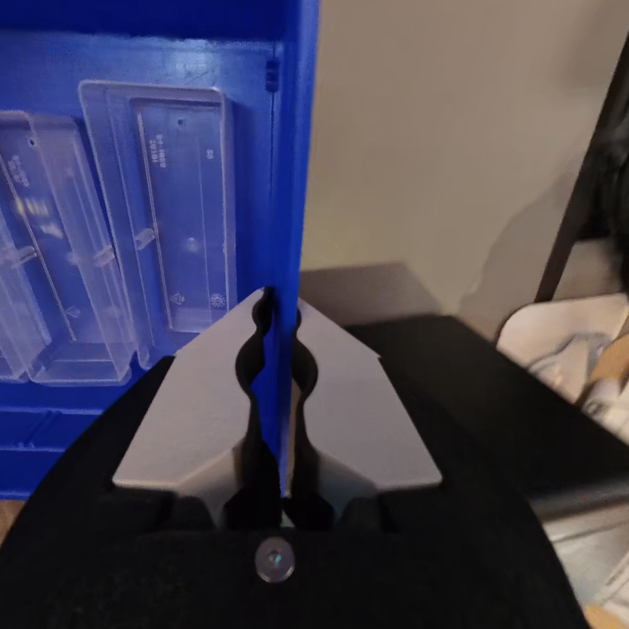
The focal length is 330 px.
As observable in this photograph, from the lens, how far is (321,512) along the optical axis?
22.5 cm

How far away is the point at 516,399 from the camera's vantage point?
24.7cm

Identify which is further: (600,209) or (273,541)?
(600,209)

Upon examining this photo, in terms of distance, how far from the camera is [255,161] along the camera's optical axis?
16.7 cm

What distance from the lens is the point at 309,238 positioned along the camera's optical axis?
30.5 cm

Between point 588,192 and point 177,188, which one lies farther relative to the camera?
point 588,192

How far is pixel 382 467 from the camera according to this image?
0.219 feet

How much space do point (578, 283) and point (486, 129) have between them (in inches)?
8.64

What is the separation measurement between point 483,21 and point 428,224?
0.477 ft

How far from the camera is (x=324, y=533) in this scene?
0.052m

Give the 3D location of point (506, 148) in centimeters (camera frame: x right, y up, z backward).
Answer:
(16.5, 14.4, -31.9)

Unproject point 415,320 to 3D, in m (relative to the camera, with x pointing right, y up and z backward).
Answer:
(0.101, -0.008, -0.356)

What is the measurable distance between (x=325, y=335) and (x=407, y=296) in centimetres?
27.1

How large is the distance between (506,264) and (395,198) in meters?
0.151

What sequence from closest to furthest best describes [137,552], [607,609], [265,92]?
[137,552] → [265,92] → [607,609]

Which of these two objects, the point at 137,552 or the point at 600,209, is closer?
the point at 137,552

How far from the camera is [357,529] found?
0.181 ft

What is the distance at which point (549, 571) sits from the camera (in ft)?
0.177

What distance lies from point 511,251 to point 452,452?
1.162ft

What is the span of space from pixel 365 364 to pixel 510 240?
33.4cm

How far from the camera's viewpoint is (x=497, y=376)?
0.891 feet

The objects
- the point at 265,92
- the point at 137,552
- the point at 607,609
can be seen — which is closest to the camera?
the point at 137,552

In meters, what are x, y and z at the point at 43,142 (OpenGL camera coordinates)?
(-0.129, 0.081, -0.149)
